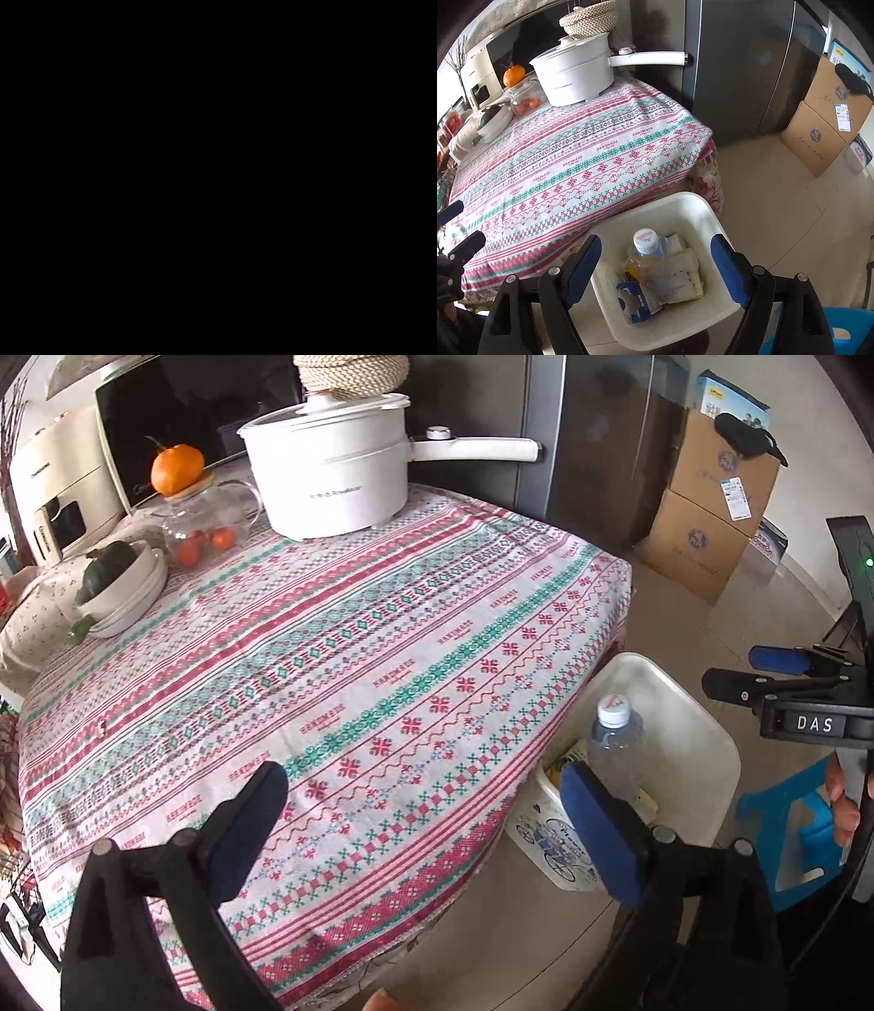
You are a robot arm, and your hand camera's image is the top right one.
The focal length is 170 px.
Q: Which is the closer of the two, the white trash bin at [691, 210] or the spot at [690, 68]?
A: That's the white trash bin at [691, 210].
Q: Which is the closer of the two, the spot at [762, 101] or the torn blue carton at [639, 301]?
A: That's the torn blue carton at [639, 301].
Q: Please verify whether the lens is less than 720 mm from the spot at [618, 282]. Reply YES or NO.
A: YES
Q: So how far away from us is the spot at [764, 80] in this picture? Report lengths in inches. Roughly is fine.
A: It's about 17 in away.
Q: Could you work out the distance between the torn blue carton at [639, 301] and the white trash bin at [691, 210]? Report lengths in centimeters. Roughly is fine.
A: I'd say 21 cm.
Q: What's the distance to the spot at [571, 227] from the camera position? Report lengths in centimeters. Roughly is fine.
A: I'd say 22 cm.
